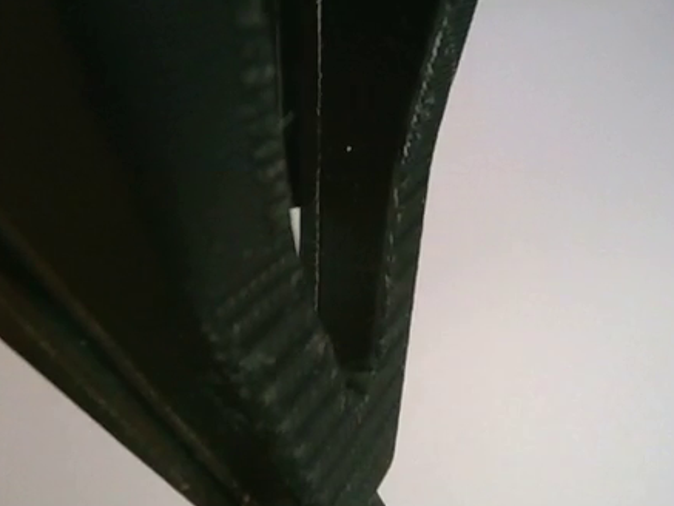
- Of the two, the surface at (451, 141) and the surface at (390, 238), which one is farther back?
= surface at (451, 141)
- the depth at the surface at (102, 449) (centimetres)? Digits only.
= 51
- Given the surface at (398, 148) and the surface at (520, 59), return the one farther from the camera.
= surface at (520, 59)
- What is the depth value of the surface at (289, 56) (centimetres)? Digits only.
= 6
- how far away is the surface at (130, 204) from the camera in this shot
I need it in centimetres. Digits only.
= 3
